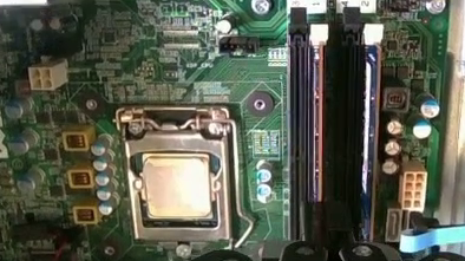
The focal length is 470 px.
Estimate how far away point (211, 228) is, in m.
0.217
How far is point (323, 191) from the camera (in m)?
0.199
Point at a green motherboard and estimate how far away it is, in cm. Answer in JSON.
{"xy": [40, 91], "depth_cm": 20.7}
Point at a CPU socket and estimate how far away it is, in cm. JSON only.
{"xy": [182, 150], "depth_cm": 20.7}
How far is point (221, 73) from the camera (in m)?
0.203
